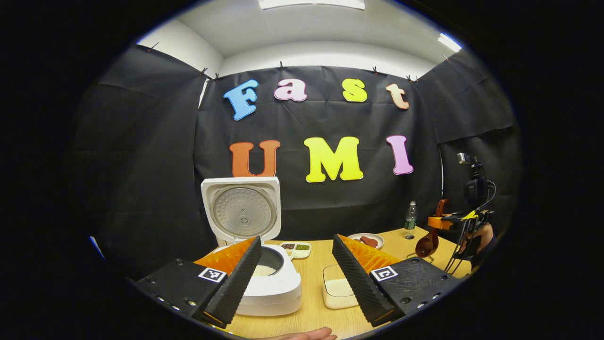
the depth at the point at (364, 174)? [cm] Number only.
83.3
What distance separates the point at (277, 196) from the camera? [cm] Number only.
39.6
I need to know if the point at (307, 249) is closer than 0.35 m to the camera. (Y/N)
N
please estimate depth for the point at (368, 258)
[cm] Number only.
8.8
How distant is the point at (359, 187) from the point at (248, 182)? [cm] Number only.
65.8
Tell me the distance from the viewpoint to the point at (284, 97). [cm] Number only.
87.0
